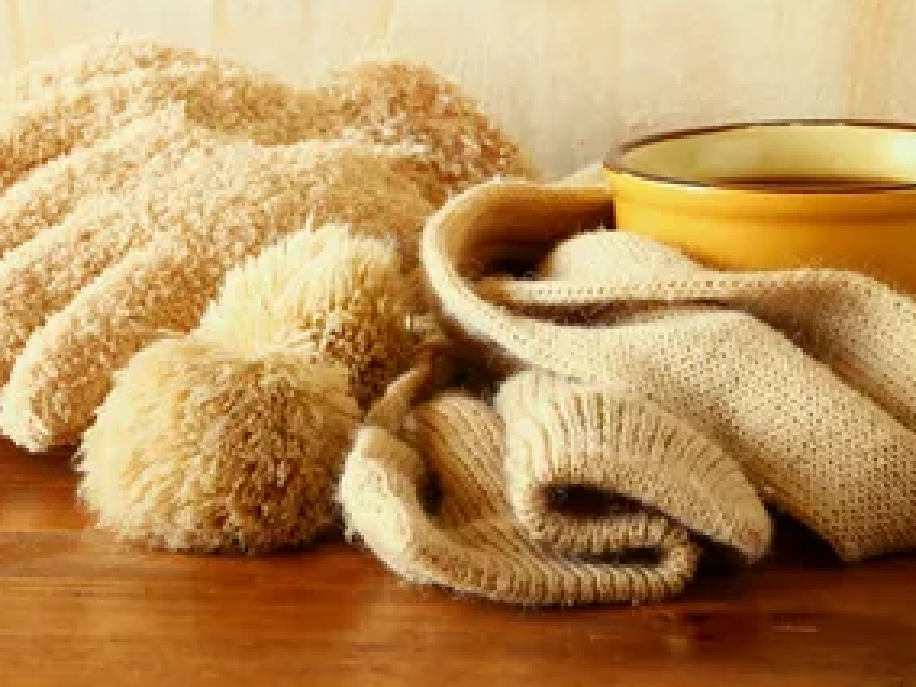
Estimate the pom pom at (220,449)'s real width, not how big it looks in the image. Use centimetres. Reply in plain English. About 6.9 cm across.
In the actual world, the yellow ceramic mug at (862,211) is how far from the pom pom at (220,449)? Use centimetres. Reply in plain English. Just about 17.8 cm.
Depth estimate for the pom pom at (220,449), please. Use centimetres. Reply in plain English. About 74.1 cm.
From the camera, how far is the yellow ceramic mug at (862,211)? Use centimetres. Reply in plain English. Maybe 76.4 cm.
